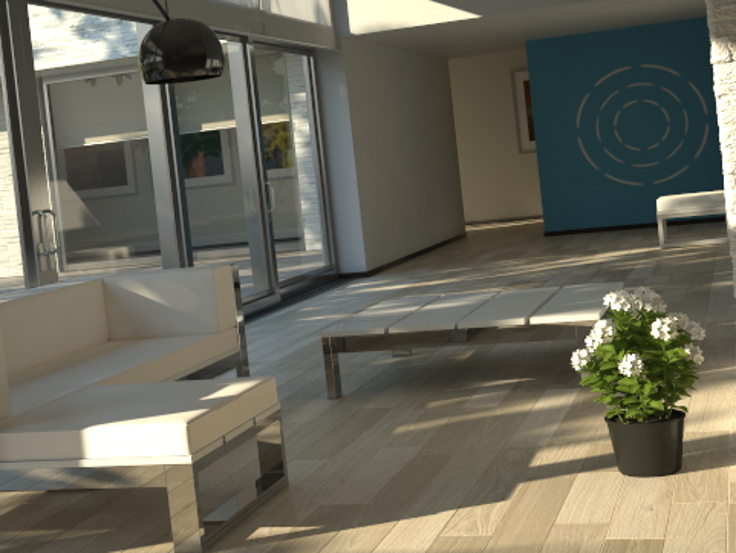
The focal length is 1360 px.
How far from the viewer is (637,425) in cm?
417

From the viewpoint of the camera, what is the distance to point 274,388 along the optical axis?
4.49 meters

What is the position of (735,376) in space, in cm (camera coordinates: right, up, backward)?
(151, -41, -575)

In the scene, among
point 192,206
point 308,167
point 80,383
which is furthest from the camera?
point 308,167

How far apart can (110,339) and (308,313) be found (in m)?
3.91

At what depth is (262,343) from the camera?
835cm

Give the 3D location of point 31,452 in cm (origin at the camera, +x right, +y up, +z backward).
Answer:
(-98, -51, -391)

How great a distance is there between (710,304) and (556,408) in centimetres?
301

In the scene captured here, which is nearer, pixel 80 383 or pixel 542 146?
pixel 80 383

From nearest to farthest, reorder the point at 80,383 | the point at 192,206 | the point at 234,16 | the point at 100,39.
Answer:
the point at 80,383 → the point at 100,39 → the point at 192,206 → the point at 234,16

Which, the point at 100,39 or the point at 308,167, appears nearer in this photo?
the point at 100,39

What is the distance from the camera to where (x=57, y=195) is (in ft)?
23.4

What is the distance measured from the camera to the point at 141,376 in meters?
5.10

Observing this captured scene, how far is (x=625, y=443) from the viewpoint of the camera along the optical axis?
4212 mm

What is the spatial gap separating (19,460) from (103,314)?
2075 mm

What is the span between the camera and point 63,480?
153 inches

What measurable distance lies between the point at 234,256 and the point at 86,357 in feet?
14.4

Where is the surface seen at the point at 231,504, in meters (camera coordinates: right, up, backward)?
(-0.42, -0.70, -4.18)

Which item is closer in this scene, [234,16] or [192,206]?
[192,206]

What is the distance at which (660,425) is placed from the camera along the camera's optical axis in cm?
417

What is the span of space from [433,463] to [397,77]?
9.88m

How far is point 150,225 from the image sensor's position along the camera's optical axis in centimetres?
824

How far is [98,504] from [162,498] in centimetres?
22
